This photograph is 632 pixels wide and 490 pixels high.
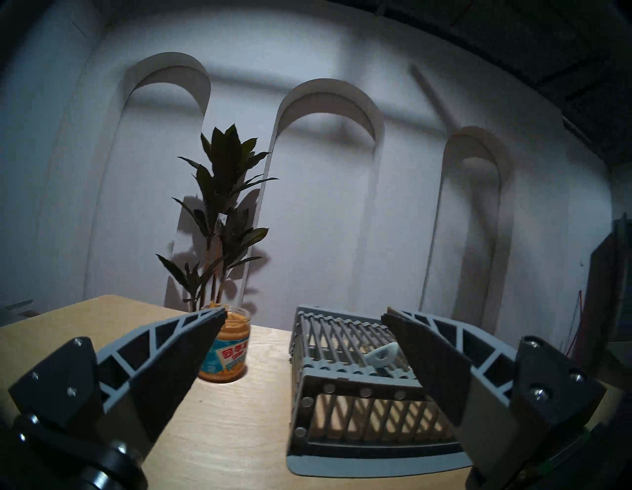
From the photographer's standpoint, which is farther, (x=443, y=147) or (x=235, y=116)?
(x=443, y=147)

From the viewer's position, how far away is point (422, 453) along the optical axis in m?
0.211

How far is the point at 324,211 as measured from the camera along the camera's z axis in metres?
1.845

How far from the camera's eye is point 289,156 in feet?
5.972

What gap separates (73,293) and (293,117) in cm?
217.9

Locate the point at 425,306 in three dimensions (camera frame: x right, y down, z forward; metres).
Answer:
(0.956, 0.526, 1.927)

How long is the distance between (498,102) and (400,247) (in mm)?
1671

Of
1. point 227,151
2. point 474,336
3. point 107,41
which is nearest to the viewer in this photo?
point 474,336

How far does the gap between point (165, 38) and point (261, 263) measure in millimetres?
1945

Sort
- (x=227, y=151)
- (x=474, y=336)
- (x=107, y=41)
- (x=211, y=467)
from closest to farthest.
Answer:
(x=474, y=336) → (x=211, y=467) → (x=227, y=151) → (x=107, y=41)

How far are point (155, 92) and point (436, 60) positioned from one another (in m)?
2.332

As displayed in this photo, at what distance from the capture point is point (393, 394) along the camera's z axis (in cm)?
20.4

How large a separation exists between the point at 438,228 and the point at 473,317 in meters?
0.877

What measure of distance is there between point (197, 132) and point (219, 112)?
11.14 inches

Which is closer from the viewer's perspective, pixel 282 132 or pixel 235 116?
pixel 235 116

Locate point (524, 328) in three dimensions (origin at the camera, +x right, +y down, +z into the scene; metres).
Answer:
(1.916, 0.763, 1.819)

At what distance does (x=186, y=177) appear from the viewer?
1.693 meters

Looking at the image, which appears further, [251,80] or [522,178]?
[522,178]

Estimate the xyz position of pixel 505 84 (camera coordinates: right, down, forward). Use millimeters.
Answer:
(1859, -1514, 1839)

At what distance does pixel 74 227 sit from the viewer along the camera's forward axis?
144.8 centimetres

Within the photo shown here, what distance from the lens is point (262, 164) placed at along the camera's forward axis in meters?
1.604

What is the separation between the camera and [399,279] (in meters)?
1.719

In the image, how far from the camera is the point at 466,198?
1.980m
